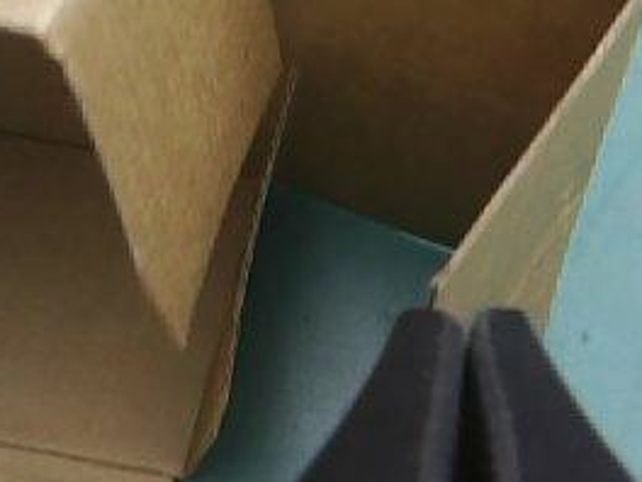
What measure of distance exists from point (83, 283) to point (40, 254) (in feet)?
0.057

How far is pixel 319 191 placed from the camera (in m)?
0.403

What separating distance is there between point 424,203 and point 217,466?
100 millimetres

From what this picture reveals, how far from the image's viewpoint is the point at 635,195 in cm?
40.4

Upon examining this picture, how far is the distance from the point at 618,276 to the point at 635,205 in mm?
26

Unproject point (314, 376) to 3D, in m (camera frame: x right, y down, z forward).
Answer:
(-0.001, 0.042, 0.387)

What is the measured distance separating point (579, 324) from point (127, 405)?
0.467 feet

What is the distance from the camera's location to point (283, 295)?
0.396 meters

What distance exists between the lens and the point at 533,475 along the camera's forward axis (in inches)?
3.51

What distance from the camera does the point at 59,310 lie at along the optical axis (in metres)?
0.391

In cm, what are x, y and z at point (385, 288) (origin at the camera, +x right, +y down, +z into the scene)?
(2.1, 1.5, 39.6)

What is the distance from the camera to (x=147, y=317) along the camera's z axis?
389 mm

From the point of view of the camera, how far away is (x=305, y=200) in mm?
408

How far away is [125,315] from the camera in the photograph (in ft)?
1.278

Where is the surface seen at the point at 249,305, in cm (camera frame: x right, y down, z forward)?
(-2.3, 2.0, 39.6)

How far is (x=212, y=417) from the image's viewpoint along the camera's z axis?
0.371m
